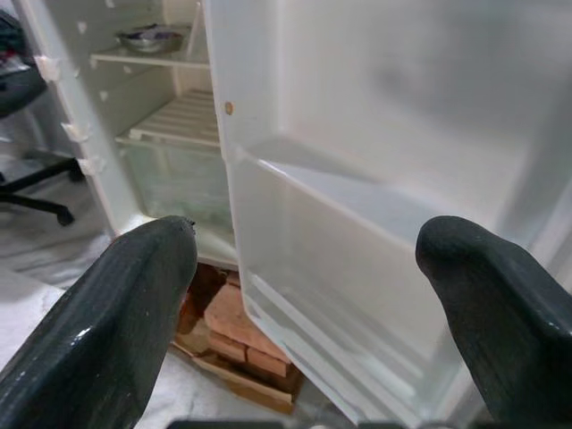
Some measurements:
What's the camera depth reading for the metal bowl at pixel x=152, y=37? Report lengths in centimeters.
65.4 cm.
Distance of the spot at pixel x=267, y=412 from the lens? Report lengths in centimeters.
80.1 cm.
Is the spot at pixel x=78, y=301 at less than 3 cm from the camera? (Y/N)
N.
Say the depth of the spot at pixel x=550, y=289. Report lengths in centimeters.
6.4 cm.
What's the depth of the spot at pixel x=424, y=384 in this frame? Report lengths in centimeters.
41.2 cm.
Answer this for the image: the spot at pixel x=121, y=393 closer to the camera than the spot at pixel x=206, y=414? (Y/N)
Y.
